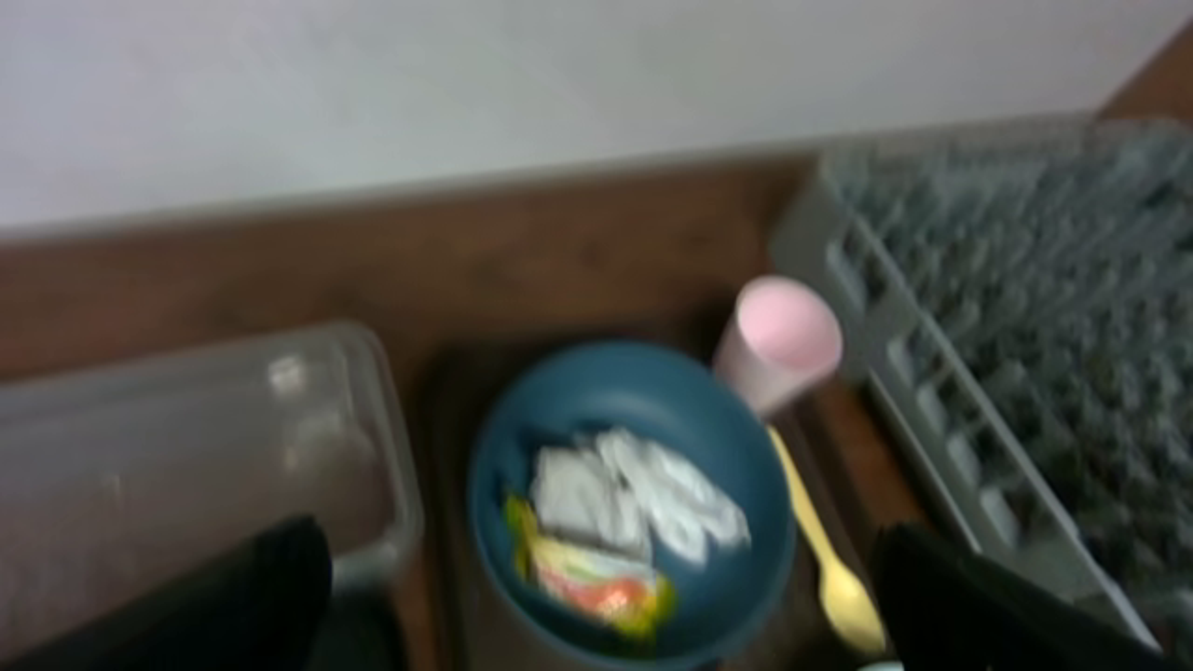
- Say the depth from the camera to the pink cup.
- 44.7 centimeters
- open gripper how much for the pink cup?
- 8.9 centimeters
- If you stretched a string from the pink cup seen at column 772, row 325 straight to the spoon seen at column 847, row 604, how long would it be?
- 19.6 centimeters
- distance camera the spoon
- 39.8 centimeters
